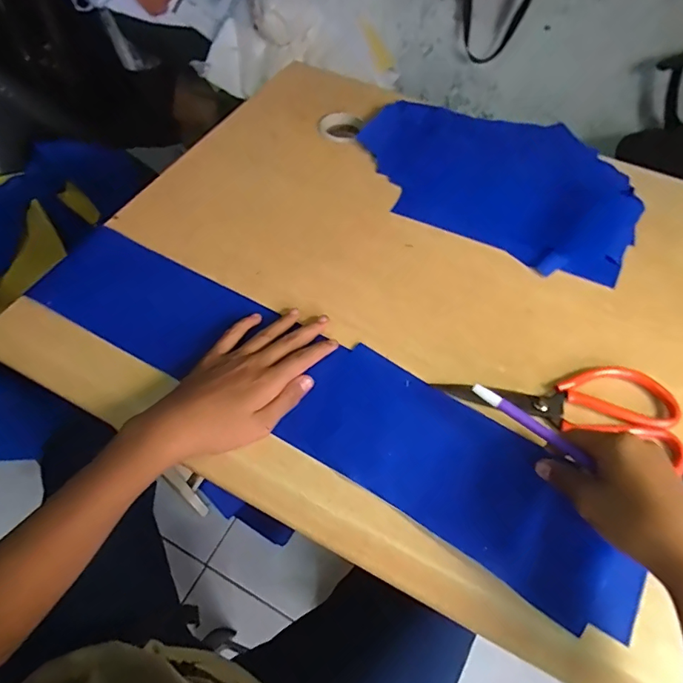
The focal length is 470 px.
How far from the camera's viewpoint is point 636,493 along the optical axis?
297mm

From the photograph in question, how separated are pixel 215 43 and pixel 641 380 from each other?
134.6 centimetres

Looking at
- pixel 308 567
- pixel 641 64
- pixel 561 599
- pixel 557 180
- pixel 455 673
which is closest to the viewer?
pixel 561 599

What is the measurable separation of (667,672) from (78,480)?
439 mm

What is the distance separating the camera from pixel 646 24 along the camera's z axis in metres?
1.182

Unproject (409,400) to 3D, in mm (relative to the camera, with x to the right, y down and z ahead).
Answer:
(61, 53, 424)

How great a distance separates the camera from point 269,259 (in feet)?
1.698

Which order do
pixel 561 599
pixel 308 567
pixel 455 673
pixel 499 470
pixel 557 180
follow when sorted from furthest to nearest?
1. pixel 308 567
2. pixel 557 180
3. pixel 455 673
4. pixel 499 470
5. pixel 561 599

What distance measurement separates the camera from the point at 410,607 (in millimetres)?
516

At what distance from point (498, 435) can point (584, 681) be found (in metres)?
0.177

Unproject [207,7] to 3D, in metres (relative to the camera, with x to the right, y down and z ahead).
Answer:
(-0.406, -1.010, 1.427)

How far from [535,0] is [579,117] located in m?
0.363

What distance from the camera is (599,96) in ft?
4.417

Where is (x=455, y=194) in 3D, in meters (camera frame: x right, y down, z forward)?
(0.140, -0.181, 0.581)

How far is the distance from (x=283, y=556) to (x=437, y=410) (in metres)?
0.786

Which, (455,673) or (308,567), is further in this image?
(308,567)

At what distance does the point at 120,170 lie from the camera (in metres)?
1.092

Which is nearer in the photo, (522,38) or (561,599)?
(561,599)

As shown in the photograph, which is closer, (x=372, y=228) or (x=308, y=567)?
(x=372, y=228)

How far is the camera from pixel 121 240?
1.658 feet

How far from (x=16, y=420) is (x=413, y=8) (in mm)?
1450

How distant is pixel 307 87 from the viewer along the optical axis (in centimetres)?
68.4

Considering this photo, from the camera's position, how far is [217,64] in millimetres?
1314
